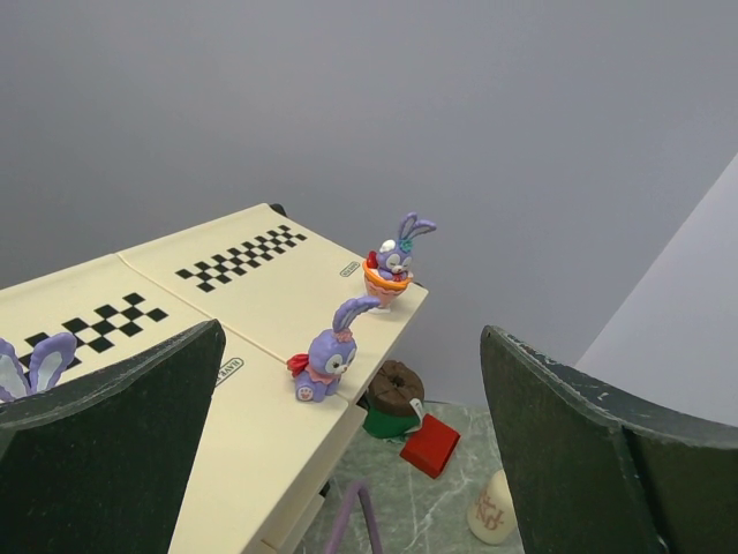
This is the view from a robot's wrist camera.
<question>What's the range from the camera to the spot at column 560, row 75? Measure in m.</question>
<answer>Approx. 0.724 meters.</answer>
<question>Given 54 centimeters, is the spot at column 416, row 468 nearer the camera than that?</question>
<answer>No.</answer>
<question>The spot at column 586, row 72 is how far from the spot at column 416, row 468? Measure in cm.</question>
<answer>Approx. 76.2 centimeters.</answer>
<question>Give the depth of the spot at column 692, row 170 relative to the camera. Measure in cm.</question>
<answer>Approx. 83.1 centimeters.</answer>
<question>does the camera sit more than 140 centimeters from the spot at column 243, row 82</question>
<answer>No.</answer>
